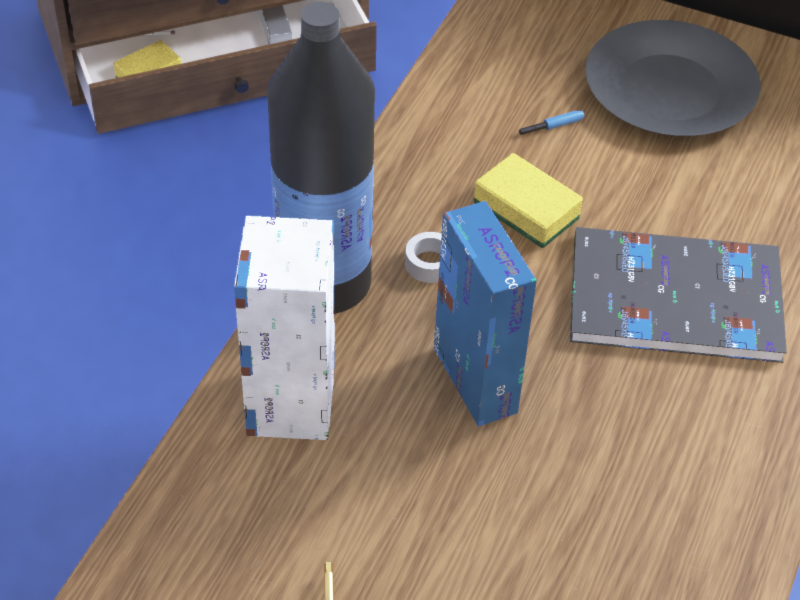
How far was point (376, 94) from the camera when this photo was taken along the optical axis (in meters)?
3.023

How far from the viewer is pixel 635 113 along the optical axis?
158.6 cm

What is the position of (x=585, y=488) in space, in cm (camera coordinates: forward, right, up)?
(129.6, 15.5, -15.8)

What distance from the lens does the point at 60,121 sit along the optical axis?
294.9cm

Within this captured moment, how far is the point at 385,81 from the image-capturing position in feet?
10.001

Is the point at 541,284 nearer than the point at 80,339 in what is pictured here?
Yes

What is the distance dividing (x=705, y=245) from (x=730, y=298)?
0.067 meters

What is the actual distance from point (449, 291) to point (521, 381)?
98 millimetres

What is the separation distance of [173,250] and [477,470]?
1526 mm

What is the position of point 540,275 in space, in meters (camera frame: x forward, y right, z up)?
(1.451, 0.132, 0.023)

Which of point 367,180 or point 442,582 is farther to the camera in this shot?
point 367,180

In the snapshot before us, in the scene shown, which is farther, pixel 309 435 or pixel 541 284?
pixel 541 284

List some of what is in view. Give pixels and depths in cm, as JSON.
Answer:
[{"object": "bottle", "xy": [326, 145], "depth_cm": 125.2}]

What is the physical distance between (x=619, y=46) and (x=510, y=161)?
23.4cm

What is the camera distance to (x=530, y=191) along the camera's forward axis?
1.481 meters

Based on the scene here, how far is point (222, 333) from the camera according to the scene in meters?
2.620

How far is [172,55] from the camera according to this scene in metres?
2.991

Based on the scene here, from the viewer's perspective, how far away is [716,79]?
5.358 ft
